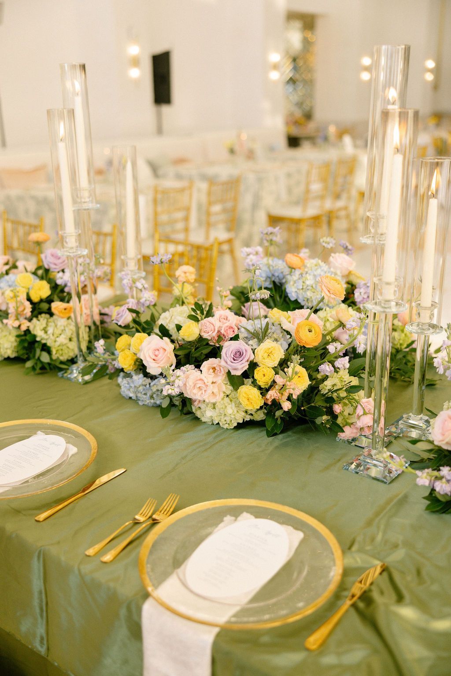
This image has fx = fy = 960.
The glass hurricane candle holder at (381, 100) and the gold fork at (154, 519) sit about 3 ft from each other.
